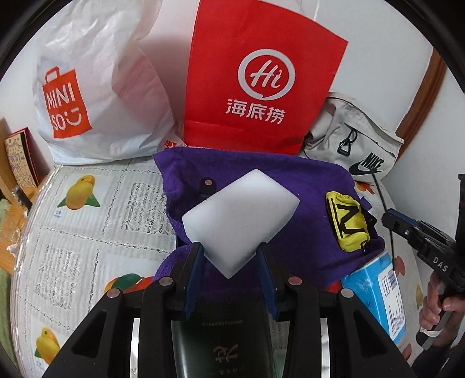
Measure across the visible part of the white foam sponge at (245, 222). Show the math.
Actual span: about 4.8 cm
Opposite edges: (217, 192), (265, 242)
Span in pixels = sqrt((265 - 217)^2 + (242 - 192)^2) = 69 px
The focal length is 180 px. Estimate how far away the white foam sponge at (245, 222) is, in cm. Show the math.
Depth = focal length * actual span / span in pixels = 180 * 4.8 / 69 = 12.5 cm
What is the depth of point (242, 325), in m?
0.112
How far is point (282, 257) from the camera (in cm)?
21.5
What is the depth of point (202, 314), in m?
0.112
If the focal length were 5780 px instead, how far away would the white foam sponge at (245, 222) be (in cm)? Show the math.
Depth = focal length * actual span / span in pixels = 5780 * 4.8 / 69 = 402.1 cm
